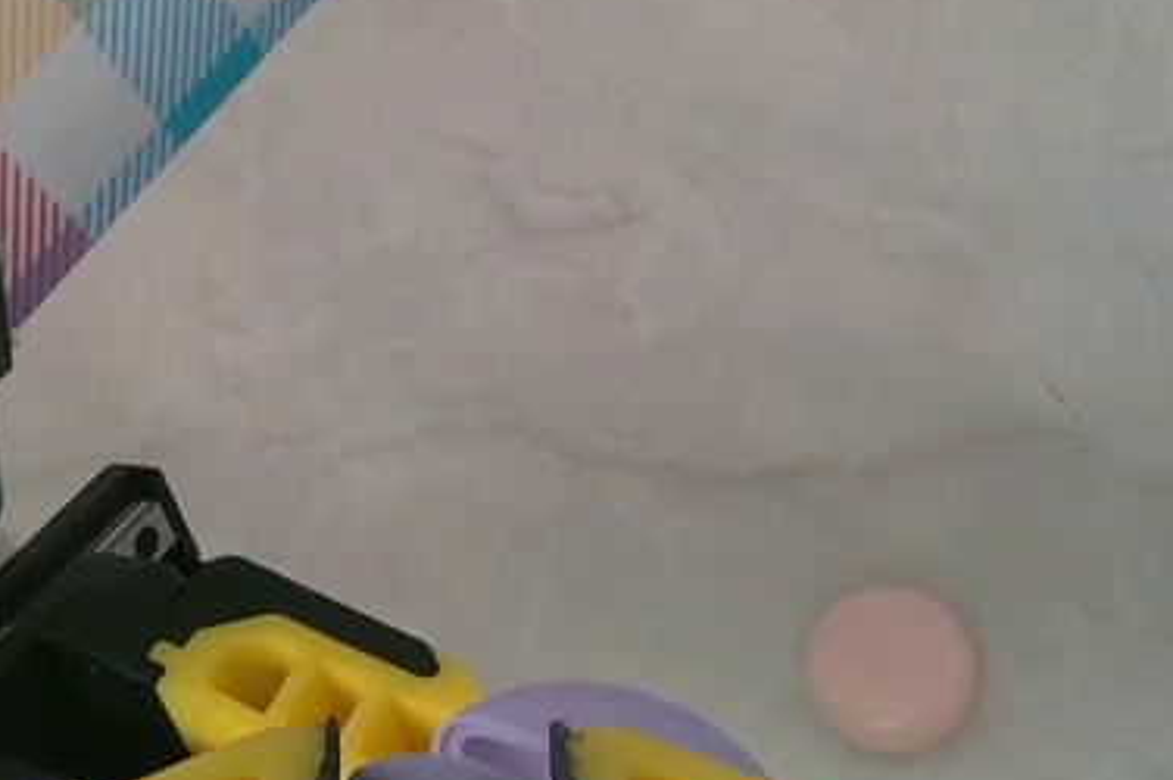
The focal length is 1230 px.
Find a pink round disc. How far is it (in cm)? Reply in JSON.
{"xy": [890, 669], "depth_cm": 35.9}
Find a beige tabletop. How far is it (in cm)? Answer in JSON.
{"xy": [940, 141], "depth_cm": 49.0}
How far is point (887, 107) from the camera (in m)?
0.512
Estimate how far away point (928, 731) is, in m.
0.350
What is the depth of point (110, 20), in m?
0.756
